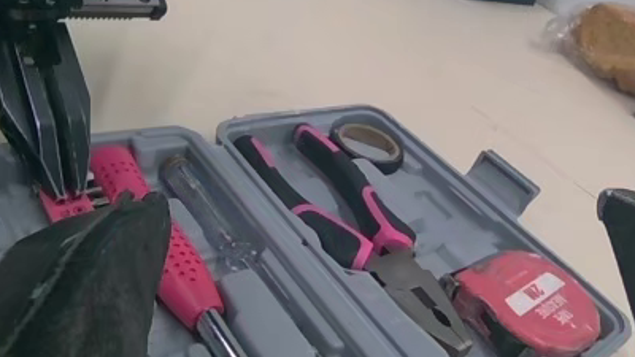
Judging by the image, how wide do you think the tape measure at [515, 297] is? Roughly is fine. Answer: 55 mm
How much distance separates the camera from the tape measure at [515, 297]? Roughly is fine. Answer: 271 mm
